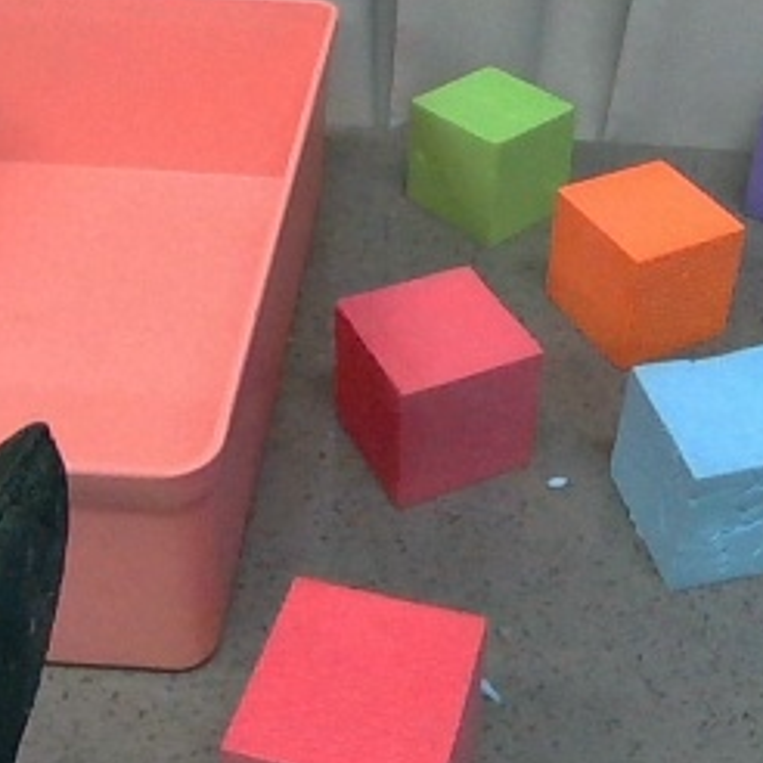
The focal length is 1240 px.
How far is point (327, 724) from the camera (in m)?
0.331
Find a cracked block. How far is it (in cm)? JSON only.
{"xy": [733, 460], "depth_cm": 42.4}
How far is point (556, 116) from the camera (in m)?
0.625
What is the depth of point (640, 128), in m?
0.721
